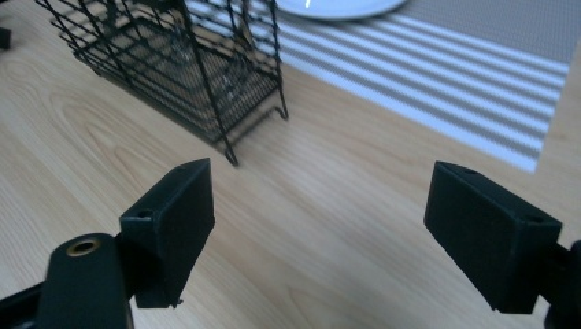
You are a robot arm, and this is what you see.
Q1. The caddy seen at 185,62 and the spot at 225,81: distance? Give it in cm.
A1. About 5.3 cm apart.

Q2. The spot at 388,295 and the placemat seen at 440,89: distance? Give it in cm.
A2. About 19.5 cm apart.

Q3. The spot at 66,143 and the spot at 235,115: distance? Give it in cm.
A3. About 15.3 cm apart.

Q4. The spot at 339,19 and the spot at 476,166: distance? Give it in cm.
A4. About 23.0 cm apart.

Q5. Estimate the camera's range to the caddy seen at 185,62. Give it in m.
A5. Depth: 0.308 m.

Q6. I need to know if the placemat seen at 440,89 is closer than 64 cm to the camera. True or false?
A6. true

